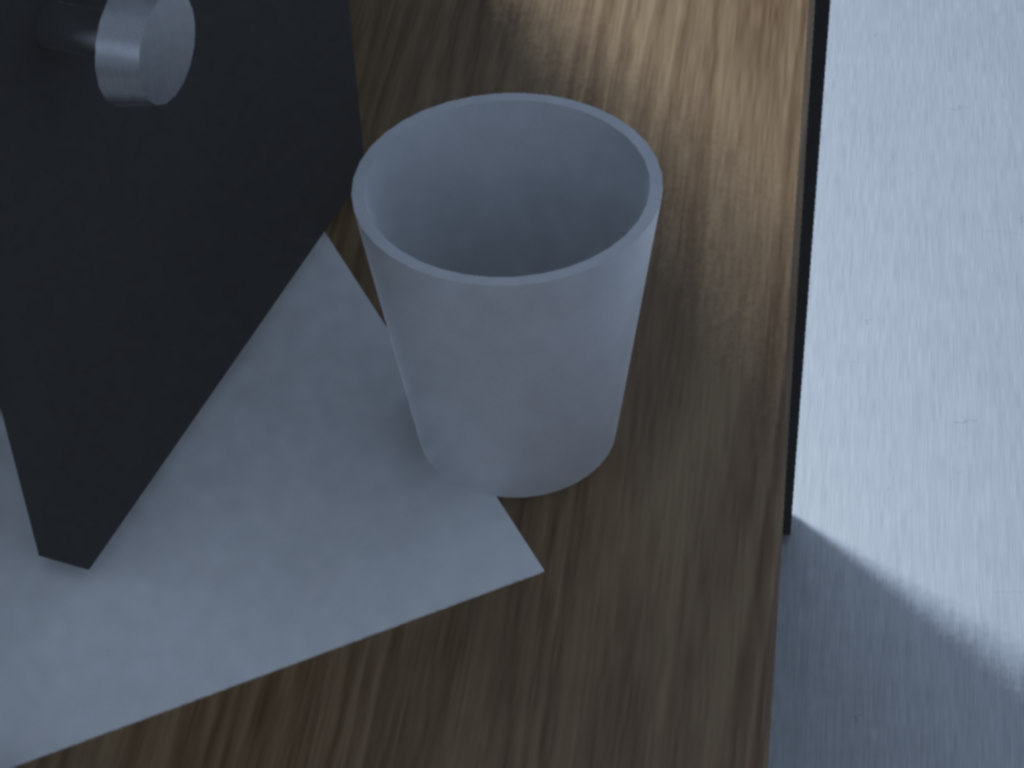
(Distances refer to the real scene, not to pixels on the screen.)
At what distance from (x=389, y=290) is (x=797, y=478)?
1.030 m

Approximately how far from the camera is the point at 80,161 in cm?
49.8

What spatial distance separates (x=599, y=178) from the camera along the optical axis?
55.7cm

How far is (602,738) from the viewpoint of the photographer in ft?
1.674

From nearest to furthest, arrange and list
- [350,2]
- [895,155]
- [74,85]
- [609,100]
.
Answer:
[74,85] < [609,100] < [350,2] < [895,155]

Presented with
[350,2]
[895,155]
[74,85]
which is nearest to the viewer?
[74,85]

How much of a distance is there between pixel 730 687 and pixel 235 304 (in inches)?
6.71

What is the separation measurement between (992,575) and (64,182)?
1061 mm

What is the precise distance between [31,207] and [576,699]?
165 millimetres

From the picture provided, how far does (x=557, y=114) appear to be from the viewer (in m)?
0.554

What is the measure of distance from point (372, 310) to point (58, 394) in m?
0.127

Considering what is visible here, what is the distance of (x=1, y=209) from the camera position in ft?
1.549

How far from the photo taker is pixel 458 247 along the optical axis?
1.885ft

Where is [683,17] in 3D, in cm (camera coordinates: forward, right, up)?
(72.0, 5.5, 11.7)

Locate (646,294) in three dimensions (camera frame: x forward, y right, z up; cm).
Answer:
(62.2, 3.7, 2.5)

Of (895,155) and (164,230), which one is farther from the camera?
(895,155)

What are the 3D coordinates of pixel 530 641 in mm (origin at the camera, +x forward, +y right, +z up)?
(532, 4, -61)

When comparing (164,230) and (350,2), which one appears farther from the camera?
(350,2)

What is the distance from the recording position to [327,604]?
21.32 inches

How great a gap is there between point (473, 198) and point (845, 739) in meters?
0.865

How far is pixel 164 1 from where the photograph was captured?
459 millimetres

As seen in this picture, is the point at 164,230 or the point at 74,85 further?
the point at 164,230

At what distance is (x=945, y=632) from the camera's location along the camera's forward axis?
4.673 feet
